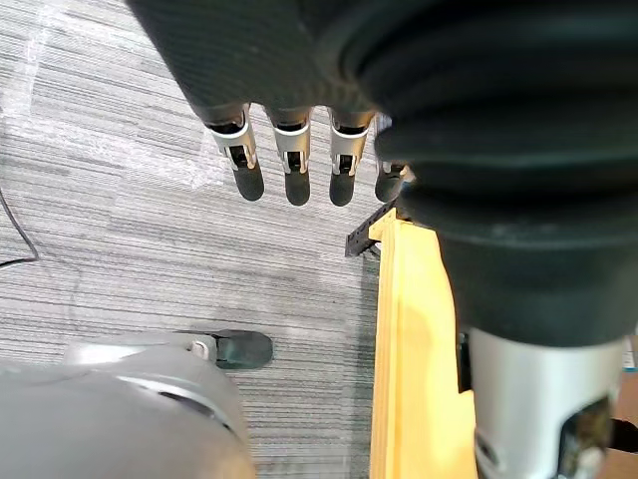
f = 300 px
the grey striped floor near x=120, y=248 camera range (centimetres): 51
greater camera distance (the point at x=347, y=65, the point at x=350, y=369): point at x=350, y=369
farther of the point at x=387, y=436 and the point at x=182, y=320: point at x=182, y=320
the point at x=22, y=218 behind the point at x=141, y=376 (depth) (centimetres): 30
the point at x=263, y=321 range from camera (centimetres): 54
